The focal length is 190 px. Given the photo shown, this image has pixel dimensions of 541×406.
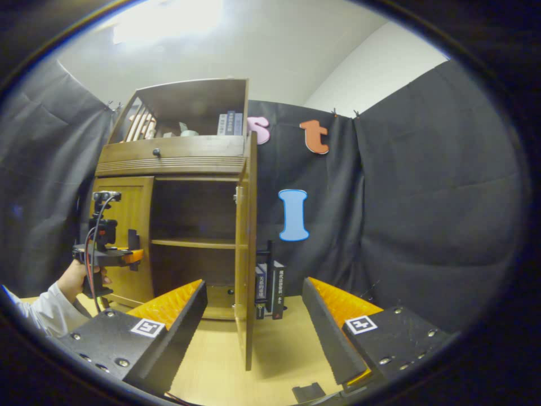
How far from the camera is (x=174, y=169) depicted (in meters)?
0.490

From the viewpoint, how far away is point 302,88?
202.1 centimetres

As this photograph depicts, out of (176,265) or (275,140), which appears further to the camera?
(275,140)

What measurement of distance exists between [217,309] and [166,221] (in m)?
0.511

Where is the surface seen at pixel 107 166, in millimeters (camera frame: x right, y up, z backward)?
(-566, 153, -431)

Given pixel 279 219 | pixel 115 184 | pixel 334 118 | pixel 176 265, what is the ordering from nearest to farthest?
pixel 115 184
pixel 176 265
pixel 279 219
pixel 334 118

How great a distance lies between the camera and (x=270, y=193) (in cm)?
96.4

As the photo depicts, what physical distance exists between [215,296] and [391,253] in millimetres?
885

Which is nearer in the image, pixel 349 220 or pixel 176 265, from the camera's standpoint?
pixel 176 265

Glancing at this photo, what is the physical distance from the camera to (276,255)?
919 millimetres

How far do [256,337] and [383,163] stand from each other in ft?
3.782

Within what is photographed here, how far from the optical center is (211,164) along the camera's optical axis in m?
0.516

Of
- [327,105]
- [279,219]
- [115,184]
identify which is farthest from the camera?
[327,105]

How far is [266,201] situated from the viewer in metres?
0.954

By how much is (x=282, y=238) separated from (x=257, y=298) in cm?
39.1

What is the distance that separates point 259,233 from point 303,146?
0.633 m

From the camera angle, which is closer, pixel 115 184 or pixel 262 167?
pixel 115 184

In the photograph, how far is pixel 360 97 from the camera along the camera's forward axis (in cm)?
116.9

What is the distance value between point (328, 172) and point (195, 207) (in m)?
0.787

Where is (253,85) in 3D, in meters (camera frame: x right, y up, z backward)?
(-0.179, 1.809, -1.973)

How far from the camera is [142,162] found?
469mm

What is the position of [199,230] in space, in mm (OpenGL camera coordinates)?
(-332, -149, -796)

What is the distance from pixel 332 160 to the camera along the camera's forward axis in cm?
105.9
